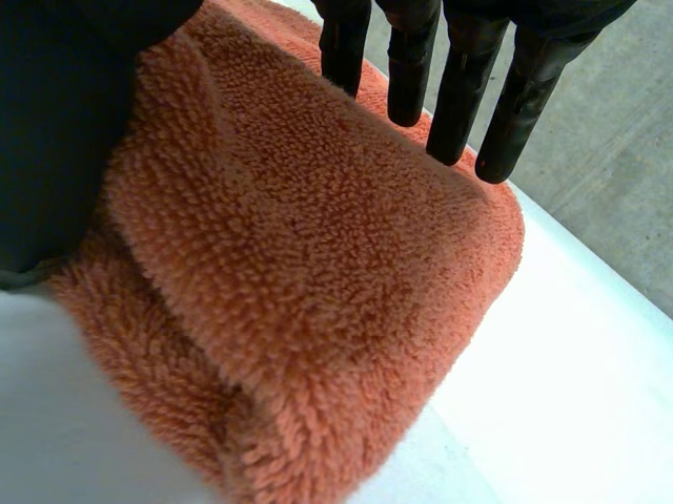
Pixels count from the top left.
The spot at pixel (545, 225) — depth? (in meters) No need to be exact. Approximately 0.54 m
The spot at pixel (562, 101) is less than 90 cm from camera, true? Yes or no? Yes
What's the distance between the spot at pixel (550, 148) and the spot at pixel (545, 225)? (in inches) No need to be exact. Approximately 5 in
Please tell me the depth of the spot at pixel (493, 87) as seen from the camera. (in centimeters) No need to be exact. Approximately 65 cm
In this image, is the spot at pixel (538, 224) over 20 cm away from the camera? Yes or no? Yes
